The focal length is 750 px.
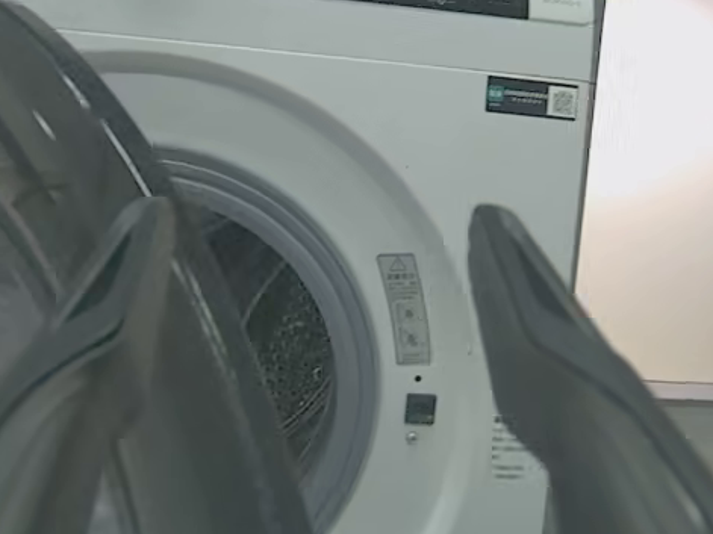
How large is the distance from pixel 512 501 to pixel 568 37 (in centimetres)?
33.2

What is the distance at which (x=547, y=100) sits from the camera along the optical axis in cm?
50.4

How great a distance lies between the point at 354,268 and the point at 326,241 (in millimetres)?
28

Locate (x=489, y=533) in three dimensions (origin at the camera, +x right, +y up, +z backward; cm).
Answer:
(9.4, -18.8, -57.6)

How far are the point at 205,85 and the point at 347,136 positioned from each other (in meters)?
0.099

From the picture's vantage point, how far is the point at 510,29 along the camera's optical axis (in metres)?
0.491

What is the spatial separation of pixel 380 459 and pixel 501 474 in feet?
0.283

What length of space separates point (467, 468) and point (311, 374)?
0.129 m

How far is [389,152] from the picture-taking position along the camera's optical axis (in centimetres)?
49.9

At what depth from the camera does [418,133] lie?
497 millimetres

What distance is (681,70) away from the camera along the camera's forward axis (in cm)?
148.9

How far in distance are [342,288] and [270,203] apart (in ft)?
0.259

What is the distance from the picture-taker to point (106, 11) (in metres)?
0.446

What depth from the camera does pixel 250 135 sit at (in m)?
0.487

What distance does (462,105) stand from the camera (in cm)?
49.5

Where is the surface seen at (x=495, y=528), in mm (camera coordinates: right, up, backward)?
(99, -185, -575)

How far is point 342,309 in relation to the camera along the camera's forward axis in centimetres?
53.0

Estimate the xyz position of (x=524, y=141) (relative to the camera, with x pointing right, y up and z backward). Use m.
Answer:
(0.114, 0.085, -0.508)
